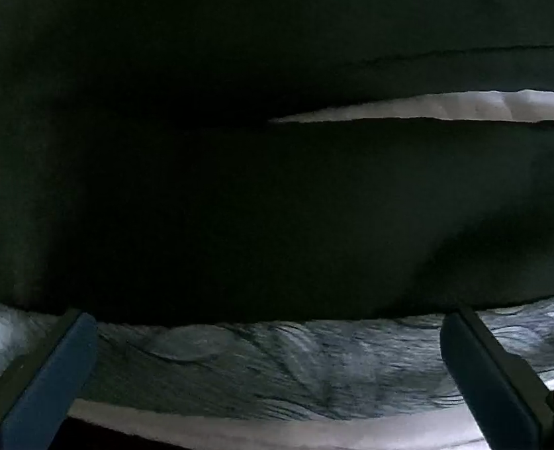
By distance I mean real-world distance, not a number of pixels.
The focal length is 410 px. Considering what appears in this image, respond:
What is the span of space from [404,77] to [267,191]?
114 mm

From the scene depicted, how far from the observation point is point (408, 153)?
215 mm

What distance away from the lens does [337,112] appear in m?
0.24

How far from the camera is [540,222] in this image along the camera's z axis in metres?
0.20

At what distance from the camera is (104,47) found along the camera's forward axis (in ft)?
0.81

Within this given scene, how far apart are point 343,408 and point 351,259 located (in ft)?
0.26

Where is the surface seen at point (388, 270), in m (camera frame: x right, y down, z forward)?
(0.057, 0.024, 0.203)

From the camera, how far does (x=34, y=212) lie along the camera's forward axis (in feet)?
0.71

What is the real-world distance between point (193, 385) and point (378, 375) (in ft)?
0.31

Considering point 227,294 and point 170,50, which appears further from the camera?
point 170,50

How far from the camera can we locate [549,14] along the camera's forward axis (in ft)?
0.74

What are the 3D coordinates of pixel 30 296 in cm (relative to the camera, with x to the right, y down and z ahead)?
(-14.4, 4.5, 20.4)

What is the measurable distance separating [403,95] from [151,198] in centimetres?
16.1

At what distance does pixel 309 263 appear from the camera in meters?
0.20

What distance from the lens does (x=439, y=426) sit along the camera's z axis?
20.0 centimetres

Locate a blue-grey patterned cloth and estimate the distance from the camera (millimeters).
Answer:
[278,367], 196 millimeters

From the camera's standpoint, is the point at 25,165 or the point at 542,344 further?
the point at 25,165
